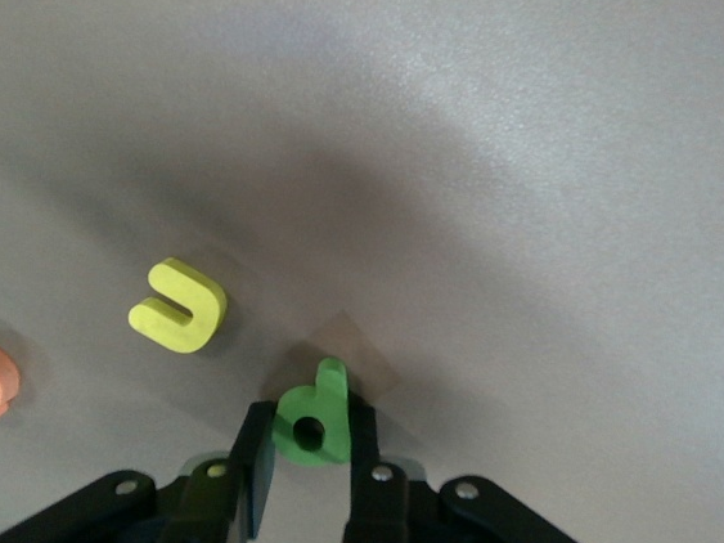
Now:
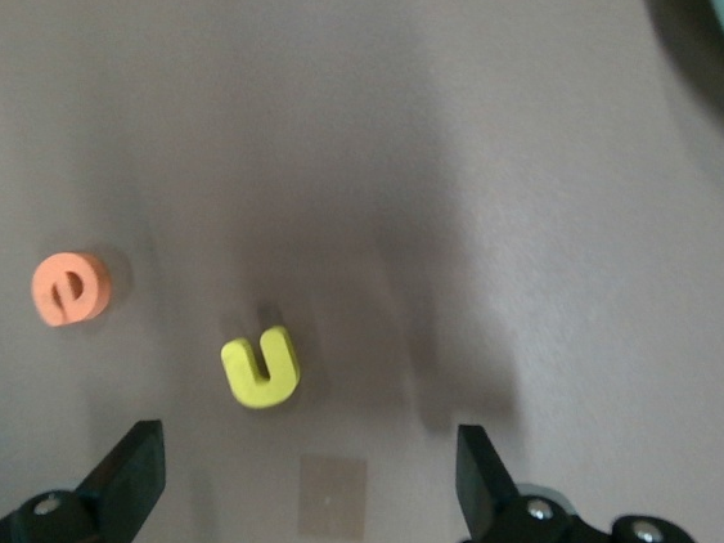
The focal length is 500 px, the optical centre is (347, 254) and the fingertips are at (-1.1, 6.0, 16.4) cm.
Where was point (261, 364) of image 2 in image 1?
[177, 306]
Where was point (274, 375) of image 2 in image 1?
[192, 306]
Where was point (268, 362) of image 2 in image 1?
[178, 300]
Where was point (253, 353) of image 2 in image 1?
[164, 302]
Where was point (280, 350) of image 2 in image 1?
[178, 280]
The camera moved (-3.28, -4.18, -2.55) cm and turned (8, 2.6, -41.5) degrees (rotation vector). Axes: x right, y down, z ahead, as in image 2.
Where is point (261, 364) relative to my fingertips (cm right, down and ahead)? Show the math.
In image 1: (177, 306)
Lens distortion: small
Corrected for the turn = (177, 306) rotated by (-8, -2.6, 41.5) degrees = (136, 235)
Parallax in y = 235 - 364 = -129 px
Pixels from centre = 235 - 254 = -19 px
Depth = (focal length * move down - pixels from centre * move ahead) / parallax = (500 * (-4.18) - (-19) * (-2.55)) / (-129) = (-2090 - 48.45) / (-129) = -2138.45 / (-129) = 16.6 cm
Right of the camera = (x - centre x) * depth / focal length = (261 - 347) * 16.6 / 500 = -2.9 cm
Down from the camera = (y - centre y) * depth / focal length = (364 - 254) * 16.6 / 500 = 3.7 cm
From the fingertips = (right, down, depth) - fingertips = (-2.9, 3.7, 16.6) - (-1.1, 6.0, 16.4) = (-1.8, -2.3, 0.2) cm
Between the fingers? no
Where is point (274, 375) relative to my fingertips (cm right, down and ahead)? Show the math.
In image 1: (192, 306)
Lens distortion: small
Corrected for the turn = (192, 306) rotated by (-8, -2.6, 41.5) degrees = (147, 245)
Parallax in y = 245 - 375 = -130 px
Pixels from centre = 245 - 254 = -9 px
Depth = (focal length * move down - pixels from centre * move ahead) / parallax = (500 * (-4.18) - (-9) * (-2.55)) / (-130) = (-2090 - 22.95) / (-130) = -2112.95 / (-130) = 16.3 cm
Right of the camera = (x - centre x) * depth / focal length = (274 - 347) * 16.3 / 500 = -2.4 cm
Down from the camera = (y - centre y) * depth / focal length = (375 - 254) * 16.3 / 500 = 3.9 cm
From the fingertips = (right, down, depth) - fingertips = (-2.4, 3.9, 16.3) - (-1.1, 6.0, 16.4) = (-1.3, -2.1, -0.1) cm
Between the fingers? no
